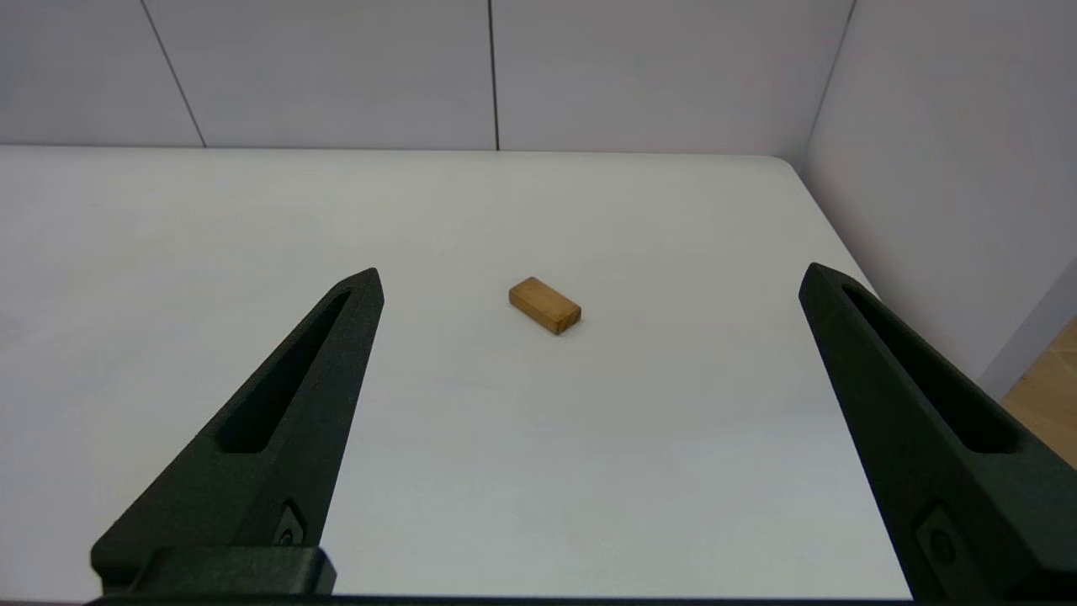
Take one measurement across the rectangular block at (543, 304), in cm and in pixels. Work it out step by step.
Physical size ≈ 6.0 cm
Edges: (515, 286), (573, 324)
Size in the image = √((573 - 515)² + (324 - 286)²) = 69 px
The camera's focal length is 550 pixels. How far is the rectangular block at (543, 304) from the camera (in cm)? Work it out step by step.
Distance = focal length · physical size / size in the image = 550 · 6.0 / 69 = 47.8 cm
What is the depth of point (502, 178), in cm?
64.8
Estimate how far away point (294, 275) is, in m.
0.498
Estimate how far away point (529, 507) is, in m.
0.320
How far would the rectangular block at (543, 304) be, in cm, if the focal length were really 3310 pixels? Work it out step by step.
Distance = focal length · physical size / size in the image = 3310 · 6.0 / 69 = 287.8 cm
